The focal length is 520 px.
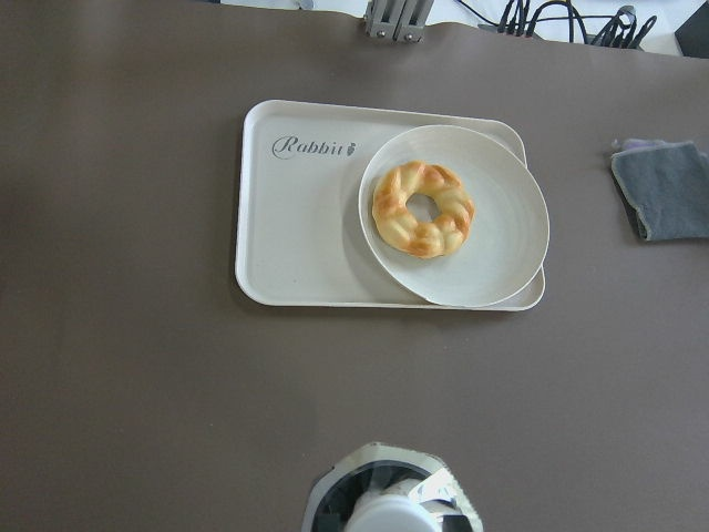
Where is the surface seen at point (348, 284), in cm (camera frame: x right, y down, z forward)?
(-0.7, 1.6, 52.9)

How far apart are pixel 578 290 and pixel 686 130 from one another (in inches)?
12.74

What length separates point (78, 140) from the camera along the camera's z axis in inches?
20.37

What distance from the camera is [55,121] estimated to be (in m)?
0.52

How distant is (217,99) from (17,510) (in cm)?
42.9

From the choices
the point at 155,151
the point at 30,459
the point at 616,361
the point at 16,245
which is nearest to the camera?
the point at 30,459

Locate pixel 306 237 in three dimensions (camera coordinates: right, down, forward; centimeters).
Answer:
(-5.1, -3.3, 53.6)

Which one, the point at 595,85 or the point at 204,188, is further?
the point at 595,85

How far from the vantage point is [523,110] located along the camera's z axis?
2.167 feet

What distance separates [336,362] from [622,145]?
0.48 metres

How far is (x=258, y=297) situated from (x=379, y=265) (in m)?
0.13

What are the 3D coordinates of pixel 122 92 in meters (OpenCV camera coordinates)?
(-0.246, -0.187, 0.545)

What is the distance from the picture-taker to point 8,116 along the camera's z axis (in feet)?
1.67

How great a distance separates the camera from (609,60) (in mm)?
725

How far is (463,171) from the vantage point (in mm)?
592

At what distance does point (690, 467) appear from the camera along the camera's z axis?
0.55m

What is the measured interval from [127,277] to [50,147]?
15.7 centimetres

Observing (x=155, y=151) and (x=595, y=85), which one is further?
(x=595, y=85)

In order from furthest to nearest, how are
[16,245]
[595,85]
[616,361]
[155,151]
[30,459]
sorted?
[595,85], [616,361], [155,151], [16,245], [30,459]

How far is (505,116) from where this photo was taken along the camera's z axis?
2.137 ft

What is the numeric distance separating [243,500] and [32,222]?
32.1 centimetres

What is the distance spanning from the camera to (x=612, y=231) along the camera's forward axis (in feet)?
2.06
